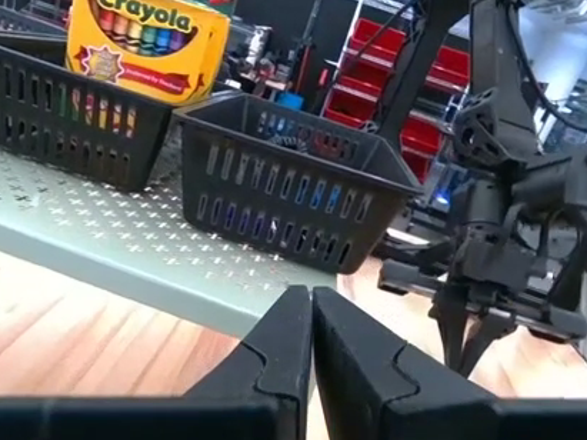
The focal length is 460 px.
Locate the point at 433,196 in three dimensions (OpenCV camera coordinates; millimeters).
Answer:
(1132, -191, 3826)

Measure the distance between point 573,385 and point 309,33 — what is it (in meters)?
3.602

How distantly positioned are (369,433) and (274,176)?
14.6 cm

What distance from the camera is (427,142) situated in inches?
152.42

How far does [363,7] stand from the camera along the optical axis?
12.475 feet

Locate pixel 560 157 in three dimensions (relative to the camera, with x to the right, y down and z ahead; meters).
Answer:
(0.224, -0.052, 0.399)

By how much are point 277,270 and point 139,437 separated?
17.7 cm

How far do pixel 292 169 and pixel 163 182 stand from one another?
0.104 m

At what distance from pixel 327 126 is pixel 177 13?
132mm

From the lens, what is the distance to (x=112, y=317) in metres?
0.380

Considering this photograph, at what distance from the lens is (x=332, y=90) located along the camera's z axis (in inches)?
145.87

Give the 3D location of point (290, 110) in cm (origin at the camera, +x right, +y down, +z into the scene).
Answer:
(-0.3, -7.8, 33.3)

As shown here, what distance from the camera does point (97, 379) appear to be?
12.34 inches

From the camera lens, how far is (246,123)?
337 mm

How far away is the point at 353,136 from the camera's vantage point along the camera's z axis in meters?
0.339

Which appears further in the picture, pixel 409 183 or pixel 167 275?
pixel 409 183

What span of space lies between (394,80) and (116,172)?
49.7 cm

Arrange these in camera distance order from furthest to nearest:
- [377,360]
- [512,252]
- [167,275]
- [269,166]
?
[512,252], [269,166], [167,275], [377,360]

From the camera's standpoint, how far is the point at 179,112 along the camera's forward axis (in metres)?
0.195

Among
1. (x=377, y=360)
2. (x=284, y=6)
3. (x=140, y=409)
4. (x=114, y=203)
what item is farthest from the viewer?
(x=284, y=6)

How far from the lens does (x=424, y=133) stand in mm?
3856

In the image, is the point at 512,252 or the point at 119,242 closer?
the point at 119,242

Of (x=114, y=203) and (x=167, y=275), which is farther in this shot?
(x=114, y=203)
